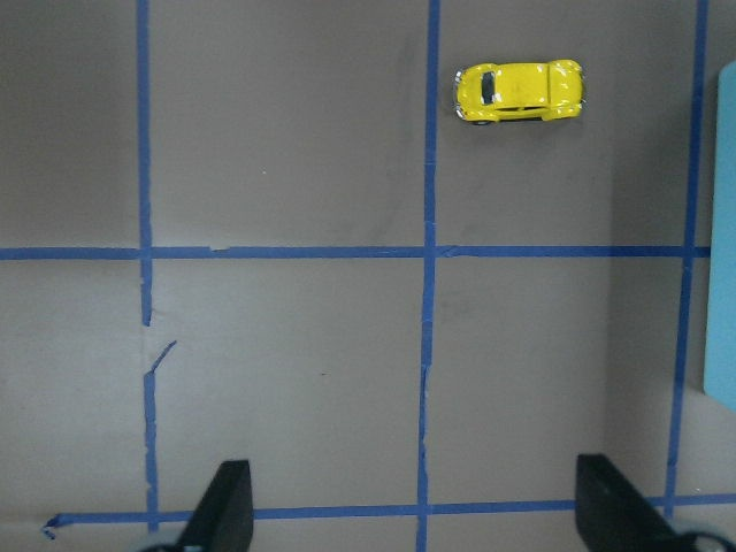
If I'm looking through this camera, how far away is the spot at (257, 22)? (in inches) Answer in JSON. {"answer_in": 17.6}
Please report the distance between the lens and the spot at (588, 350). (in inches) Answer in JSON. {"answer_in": 19.4}
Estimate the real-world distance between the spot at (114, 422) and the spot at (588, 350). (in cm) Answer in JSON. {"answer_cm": 43.6}
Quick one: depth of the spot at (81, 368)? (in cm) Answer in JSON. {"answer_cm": 46.9}
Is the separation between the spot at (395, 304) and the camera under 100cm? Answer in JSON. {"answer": true}
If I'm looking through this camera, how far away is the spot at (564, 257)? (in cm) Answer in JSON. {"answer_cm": 48.3}
